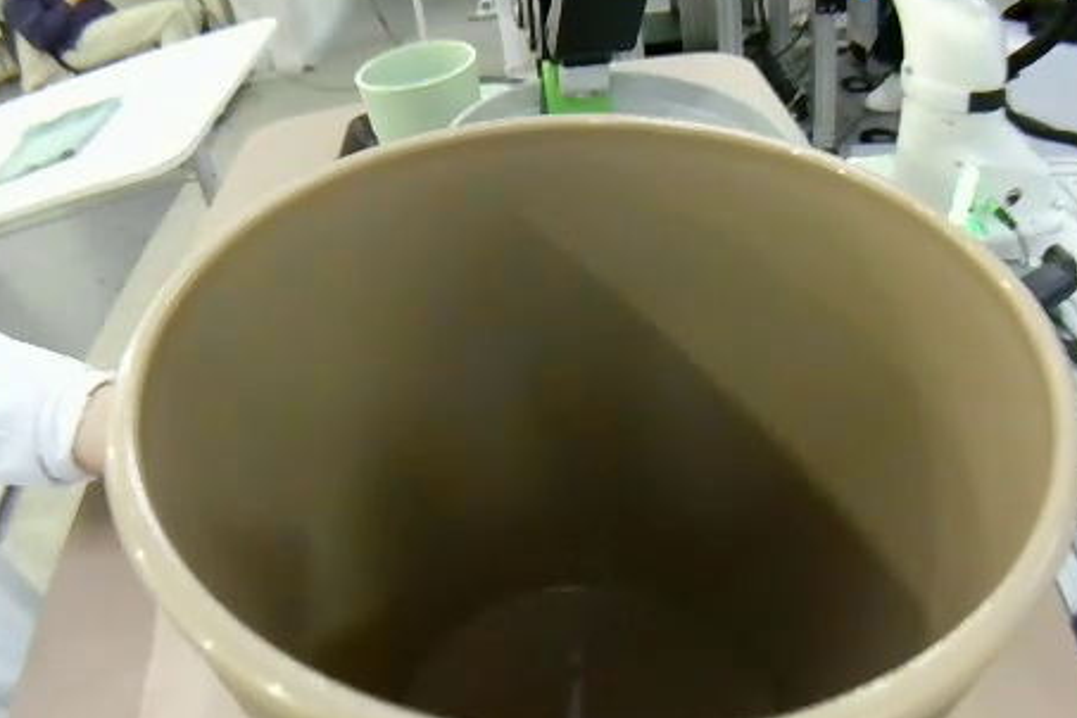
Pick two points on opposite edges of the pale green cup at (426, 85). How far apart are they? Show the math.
Physical size ≈ 8.1 cm
Endpoints: (364, 103), (477, 72)
Size in the image = sqrt((477 - 364)^2 + (103 - 72)^2) = 117 px
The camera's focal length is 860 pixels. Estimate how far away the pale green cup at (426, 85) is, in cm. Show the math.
Distance from the camera = focal length * physical size / size in the image = 860 * 8.1 / 117 = 59.5 cm
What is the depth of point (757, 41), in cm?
241.1
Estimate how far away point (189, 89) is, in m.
1.217
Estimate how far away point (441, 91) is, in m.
0.560
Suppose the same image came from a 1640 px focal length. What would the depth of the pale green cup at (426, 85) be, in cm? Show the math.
Distance from the camera = focal length * physical size / size in the image = 1640 * 8.1 / 117 = 113.5 cm
